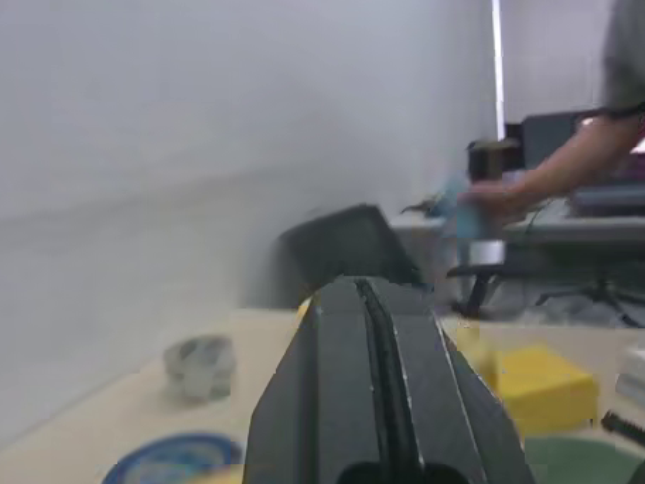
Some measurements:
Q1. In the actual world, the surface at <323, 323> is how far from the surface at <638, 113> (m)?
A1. 0.927 m

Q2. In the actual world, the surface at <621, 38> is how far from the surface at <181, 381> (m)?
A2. 0.769 m

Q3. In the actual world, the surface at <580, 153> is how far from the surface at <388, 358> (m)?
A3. 0.883 m

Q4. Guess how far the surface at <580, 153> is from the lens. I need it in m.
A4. 0.851 m

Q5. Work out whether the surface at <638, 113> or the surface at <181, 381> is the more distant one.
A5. The surface at <638, 113>

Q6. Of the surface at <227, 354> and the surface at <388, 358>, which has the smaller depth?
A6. The surface at <388, 358>

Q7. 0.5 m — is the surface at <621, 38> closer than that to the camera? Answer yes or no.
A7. No

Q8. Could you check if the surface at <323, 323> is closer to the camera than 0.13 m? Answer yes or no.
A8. Yes

